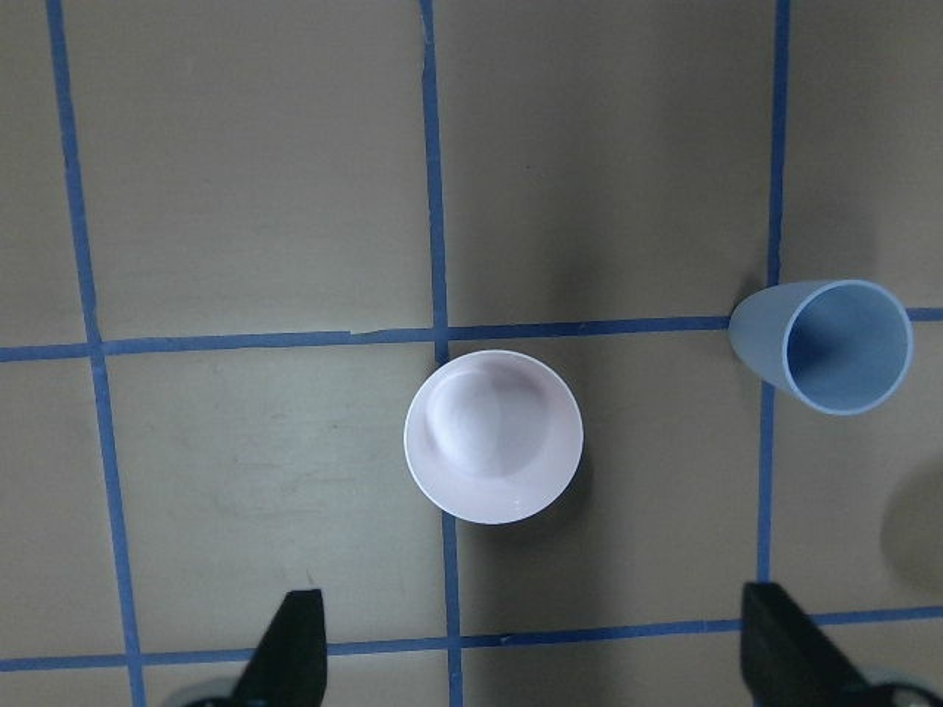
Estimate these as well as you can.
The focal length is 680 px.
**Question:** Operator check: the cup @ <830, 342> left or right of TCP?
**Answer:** right

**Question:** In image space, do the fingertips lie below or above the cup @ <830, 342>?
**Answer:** below

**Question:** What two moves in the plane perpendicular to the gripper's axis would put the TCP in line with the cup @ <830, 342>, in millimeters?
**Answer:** 225 to the right / 32 up

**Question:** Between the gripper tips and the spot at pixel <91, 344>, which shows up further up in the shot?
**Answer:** the spot at pixel <91, 344>

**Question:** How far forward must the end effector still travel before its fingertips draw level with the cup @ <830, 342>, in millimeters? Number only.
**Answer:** 310

